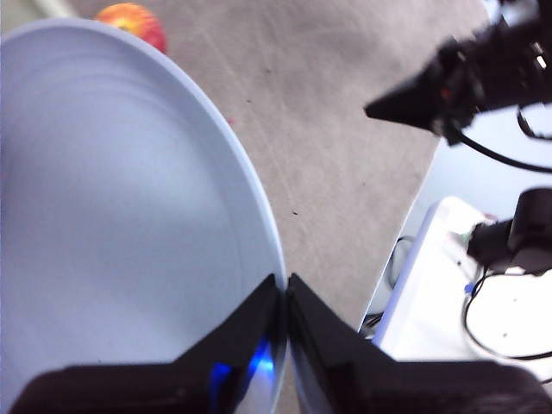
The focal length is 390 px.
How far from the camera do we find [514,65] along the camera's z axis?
279 millimetres

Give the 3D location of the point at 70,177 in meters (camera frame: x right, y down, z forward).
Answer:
(-0.094, -0.014, 0.175)

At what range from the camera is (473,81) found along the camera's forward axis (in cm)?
29.7

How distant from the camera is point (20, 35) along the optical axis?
154mm

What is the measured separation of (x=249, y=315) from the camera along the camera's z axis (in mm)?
99

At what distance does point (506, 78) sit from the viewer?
285mm

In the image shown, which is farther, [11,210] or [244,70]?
[244,70]

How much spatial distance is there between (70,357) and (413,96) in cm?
31.2

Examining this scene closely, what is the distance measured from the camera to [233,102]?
1.555 ft

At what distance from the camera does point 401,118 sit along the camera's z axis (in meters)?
0.359

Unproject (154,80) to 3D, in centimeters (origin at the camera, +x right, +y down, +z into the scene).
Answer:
(-4.9, -4.8, 15.0)

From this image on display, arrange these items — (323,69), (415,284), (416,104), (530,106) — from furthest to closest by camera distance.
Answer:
(323,69), (415,284), (416,104), (530,106)

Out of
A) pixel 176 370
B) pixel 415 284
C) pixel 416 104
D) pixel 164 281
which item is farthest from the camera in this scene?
pixel 415 284

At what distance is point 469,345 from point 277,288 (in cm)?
44.5

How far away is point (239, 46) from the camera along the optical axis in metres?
0.497

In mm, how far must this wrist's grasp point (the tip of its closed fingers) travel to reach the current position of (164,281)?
70

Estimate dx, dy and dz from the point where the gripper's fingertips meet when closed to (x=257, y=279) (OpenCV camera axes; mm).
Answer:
(-11, -2, 31)

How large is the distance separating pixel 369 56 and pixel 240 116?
22.0 cm

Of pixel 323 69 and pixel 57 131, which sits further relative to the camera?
pixel 323 69

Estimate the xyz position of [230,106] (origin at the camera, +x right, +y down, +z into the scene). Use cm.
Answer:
(-6.2, -12.2, 47.1)

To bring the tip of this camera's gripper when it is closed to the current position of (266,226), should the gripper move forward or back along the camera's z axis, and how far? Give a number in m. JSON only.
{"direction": "forward", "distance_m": 0.019}

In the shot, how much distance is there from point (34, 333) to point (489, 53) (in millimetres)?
336

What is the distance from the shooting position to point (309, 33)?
53.5 centimetres

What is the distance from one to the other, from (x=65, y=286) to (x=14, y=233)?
3.7cm

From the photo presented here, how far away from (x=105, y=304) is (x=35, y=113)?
90mm

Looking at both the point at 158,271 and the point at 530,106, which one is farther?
the point at 530,106

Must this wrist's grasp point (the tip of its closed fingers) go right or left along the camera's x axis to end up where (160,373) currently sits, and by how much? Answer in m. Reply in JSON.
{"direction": "left", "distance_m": 0.018}
